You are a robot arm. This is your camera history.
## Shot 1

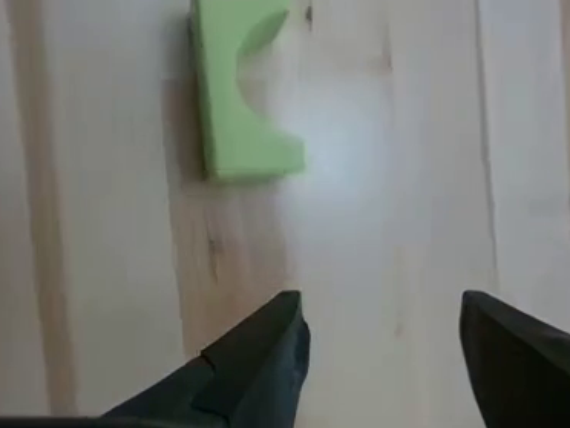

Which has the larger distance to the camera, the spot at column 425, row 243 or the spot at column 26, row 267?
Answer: the spot at column 425, row 243
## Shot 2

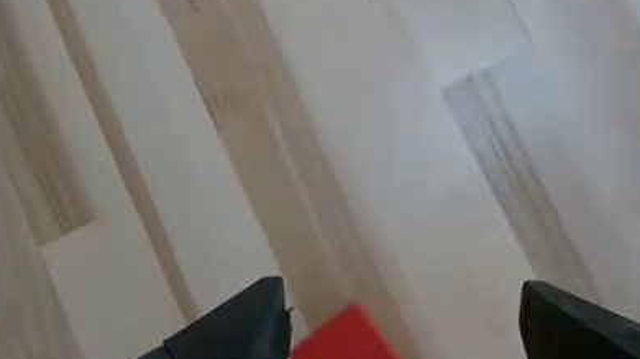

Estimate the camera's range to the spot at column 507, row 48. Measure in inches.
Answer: 8.5 inches
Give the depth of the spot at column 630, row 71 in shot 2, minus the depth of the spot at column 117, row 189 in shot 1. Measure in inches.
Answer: 1.4 inches
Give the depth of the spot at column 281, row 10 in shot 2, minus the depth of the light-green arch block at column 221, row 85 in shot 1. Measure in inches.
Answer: 3.0 inches
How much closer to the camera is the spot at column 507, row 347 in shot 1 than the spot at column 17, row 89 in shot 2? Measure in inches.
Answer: 6.2 inches
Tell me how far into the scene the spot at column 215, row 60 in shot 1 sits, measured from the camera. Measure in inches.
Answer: 6.0 inches
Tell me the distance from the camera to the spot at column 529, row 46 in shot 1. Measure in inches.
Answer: 8.3 inches
